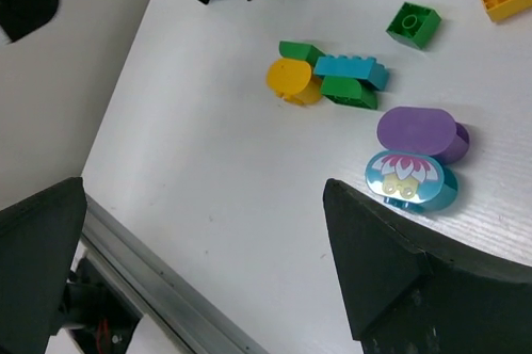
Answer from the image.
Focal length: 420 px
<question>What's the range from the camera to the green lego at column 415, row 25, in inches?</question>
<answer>14.5 inches.</answer>
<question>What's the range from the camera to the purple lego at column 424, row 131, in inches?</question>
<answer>12.8 inches.</answer>
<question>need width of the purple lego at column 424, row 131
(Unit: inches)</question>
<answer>1.4 inches.</answer>
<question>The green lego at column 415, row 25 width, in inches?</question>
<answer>1.5 inches.</answer>
